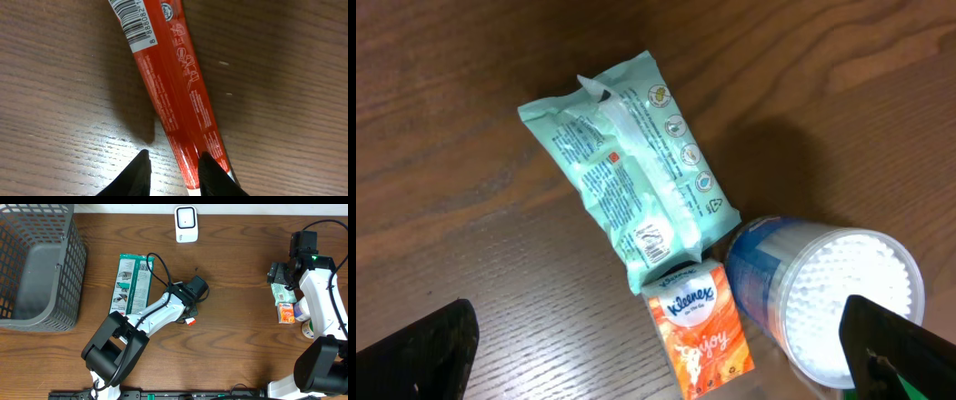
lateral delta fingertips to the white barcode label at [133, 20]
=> 18 millimetres to the left.
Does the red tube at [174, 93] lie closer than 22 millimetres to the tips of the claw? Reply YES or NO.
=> NO.
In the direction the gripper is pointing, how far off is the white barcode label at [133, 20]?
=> 15 millimetres.
